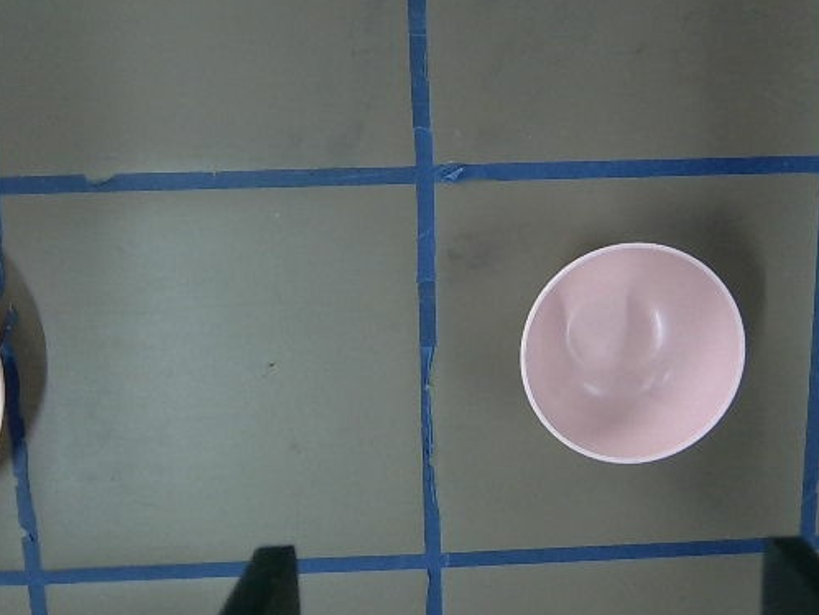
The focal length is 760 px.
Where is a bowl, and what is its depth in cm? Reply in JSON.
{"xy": [633, 352], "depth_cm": 45.2}
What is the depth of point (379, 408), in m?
0.457
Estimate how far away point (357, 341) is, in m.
0.449
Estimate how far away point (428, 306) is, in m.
0.448
